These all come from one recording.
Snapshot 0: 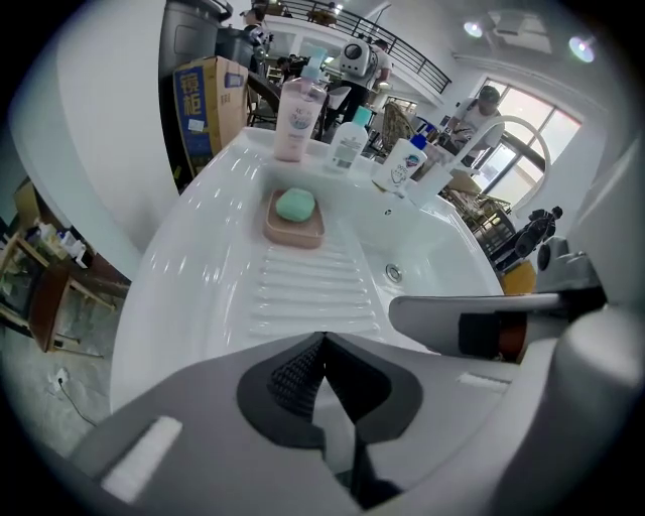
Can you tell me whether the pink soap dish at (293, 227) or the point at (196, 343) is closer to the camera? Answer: point at (196, 343)
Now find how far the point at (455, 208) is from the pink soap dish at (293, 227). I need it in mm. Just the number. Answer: 625
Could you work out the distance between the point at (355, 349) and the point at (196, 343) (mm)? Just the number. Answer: 113
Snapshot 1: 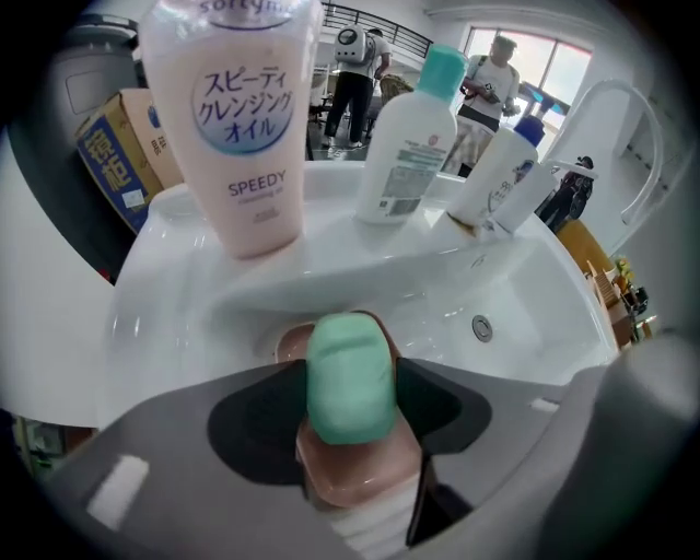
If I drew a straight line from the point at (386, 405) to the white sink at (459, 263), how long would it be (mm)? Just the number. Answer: 172
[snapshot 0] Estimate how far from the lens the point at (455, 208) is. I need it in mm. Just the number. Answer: 465
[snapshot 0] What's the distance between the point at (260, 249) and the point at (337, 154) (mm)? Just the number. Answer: 236
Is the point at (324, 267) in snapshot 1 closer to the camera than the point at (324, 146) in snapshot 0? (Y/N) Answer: Y.
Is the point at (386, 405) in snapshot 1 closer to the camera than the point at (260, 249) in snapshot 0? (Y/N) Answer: Y.
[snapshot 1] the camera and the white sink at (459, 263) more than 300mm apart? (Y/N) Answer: N.
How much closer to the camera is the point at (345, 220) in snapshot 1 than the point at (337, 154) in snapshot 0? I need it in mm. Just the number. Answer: 133
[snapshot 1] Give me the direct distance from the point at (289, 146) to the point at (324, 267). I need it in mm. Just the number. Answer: 75
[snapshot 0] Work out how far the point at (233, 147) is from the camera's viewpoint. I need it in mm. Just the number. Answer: 209
